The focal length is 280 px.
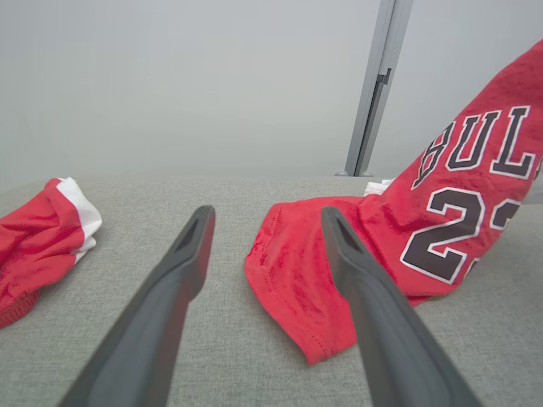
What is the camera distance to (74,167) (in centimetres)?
72.1

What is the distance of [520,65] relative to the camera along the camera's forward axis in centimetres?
20.4

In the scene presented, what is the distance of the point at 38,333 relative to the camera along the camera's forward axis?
188mm

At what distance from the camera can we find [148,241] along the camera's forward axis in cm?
27.2

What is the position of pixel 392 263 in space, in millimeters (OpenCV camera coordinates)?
(104, 52, 237)

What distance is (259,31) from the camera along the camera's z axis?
1.860ft

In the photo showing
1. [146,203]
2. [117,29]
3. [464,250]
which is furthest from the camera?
[117,29]

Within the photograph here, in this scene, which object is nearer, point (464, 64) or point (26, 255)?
point (26, 255)

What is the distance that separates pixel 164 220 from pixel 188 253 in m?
0.243

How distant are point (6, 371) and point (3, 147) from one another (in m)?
0.779

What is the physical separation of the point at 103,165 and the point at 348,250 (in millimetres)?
799

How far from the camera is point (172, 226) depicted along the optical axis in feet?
0.961

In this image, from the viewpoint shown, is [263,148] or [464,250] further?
[263,148]

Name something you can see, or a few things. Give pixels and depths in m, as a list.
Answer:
- jersey (452, 187): 0.226 m

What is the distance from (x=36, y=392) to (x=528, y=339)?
1.092 ft

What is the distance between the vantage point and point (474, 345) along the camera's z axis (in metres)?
0.194

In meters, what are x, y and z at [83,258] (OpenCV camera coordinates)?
(-0.170, 0.050, 0.250)

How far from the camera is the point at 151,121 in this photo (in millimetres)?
663
